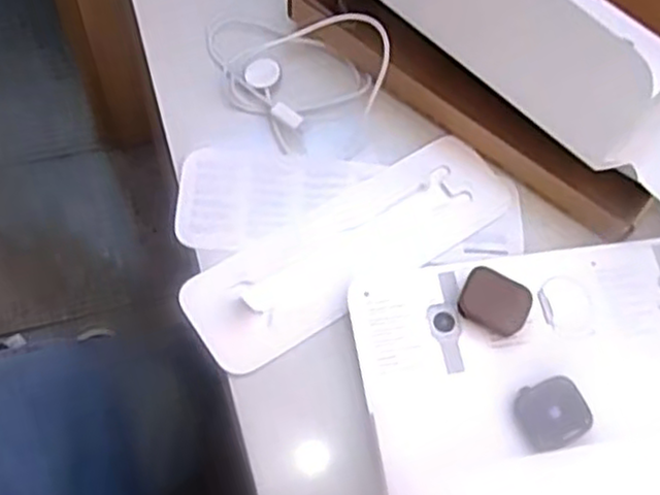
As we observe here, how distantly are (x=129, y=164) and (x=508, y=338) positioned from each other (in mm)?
1005

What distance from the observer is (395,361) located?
1.426 ft

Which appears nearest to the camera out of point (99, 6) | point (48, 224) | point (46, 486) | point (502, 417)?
point (502, 417)

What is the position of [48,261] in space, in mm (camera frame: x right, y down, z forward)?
(-455, 23, 1231)

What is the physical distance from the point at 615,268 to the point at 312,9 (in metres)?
0.267

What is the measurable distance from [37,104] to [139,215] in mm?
320

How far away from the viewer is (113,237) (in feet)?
4.113

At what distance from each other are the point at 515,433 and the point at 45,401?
0.348 metres

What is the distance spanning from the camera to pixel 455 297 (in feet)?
1.496

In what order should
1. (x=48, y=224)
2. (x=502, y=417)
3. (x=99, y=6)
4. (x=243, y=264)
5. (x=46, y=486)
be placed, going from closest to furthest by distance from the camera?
(x=502, y=417) → (x=243, y=264) → (x=46, y=486) → (x=99, y=6) → (x=48, y=224)

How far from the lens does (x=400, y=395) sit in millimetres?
426

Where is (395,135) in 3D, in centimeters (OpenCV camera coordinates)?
(4.5, -7.7, 51.8)

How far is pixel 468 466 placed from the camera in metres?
0.409

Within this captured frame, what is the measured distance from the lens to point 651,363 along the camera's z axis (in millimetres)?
441

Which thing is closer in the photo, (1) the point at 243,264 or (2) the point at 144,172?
(1) the point at 243,264

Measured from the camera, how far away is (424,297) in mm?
457

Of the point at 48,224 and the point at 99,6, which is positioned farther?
the point at 48,224

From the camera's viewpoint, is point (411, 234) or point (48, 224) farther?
point (48, 224)

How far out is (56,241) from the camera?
48.90 inches

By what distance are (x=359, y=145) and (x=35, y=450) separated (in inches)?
12.34

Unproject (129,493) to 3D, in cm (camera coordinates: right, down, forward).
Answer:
(-15.2, 18.7, 57.5)

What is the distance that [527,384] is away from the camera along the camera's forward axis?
0.432m

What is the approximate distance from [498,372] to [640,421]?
0.083 meters
